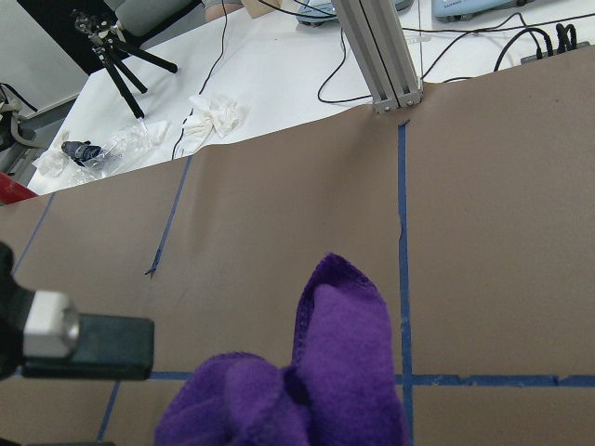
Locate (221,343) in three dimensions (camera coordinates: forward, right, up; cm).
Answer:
(54.9, -9.8, -15.5)

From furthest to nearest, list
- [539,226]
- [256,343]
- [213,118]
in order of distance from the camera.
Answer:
[213,118]
[256,343]
[539,226]

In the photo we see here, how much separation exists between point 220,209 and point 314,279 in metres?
0.49

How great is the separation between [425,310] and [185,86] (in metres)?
0.97

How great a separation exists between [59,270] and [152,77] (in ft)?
2.37

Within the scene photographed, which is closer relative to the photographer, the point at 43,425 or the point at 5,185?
the point at 43,425

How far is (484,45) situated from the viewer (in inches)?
29.69

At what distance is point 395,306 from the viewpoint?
468mm

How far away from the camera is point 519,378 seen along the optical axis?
1.247ft

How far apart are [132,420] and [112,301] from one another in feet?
0.69

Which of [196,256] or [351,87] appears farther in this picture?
[351,87]

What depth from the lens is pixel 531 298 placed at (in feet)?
1.34

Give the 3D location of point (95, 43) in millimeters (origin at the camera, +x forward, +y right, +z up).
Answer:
(1106, -524, 460)

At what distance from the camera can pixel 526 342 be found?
15.45 inches

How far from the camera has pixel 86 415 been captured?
588 mm

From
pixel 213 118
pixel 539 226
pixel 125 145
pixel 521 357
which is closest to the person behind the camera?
pixel 521 357

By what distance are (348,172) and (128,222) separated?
0.43 m

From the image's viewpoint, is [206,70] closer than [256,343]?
No

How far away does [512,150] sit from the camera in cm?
50.2

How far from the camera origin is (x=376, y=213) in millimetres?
543

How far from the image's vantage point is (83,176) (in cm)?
115.3

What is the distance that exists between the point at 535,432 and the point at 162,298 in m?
0.50

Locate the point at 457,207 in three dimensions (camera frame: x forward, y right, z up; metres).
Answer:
(0.497, 0.184, 0.016)
